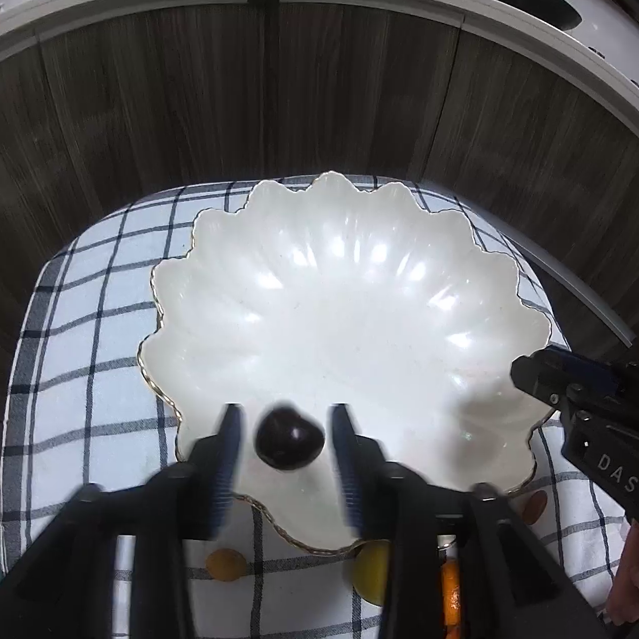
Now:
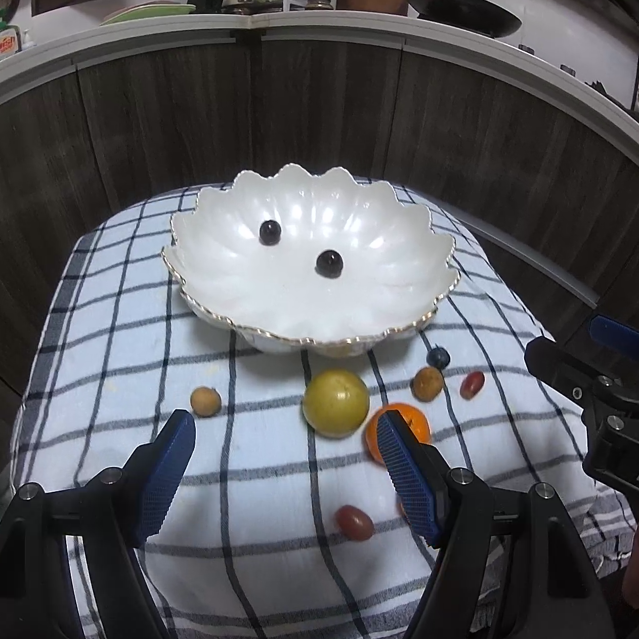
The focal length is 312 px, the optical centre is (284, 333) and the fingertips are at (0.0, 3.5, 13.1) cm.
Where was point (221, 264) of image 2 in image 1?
[232, 334]
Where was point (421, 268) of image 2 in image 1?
[506, 354]
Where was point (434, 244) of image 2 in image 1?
[525, 320]
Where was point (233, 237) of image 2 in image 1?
[248, 286]
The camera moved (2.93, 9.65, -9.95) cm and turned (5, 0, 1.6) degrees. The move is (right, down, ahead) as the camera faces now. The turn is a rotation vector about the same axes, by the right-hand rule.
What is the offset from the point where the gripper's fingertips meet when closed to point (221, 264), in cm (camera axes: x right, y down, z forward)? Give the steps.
Match in image 1: (232, 334)
Lens distortion: small
Without the rotation = (232, 334) rotated by (-5, 0, -1.6) degrees = (232, 363)
Shift in y = 363 - 264 = 99 px
Pixels from centre = 363 - 333 = 30 px
Depth = (focal length * move down - pixels from centre * move ahead) / shift = (312 * 9.65 - 30 * (-9.95)) / 99 = (3010.8 - (-298.5)) / 99 = 3309.3 / 99 = 33.4 cm
Right of the camera ~ -6.9 cm
Down from the camera ~ -7.6 cm
From the fingertips = (right, down, depth) - fingertips = (-6.9, -7.6, 33.4) - (0.0, 3.5, 13.1) = (-6.9, -11.1, 20.3) cm
Between the fingers? no
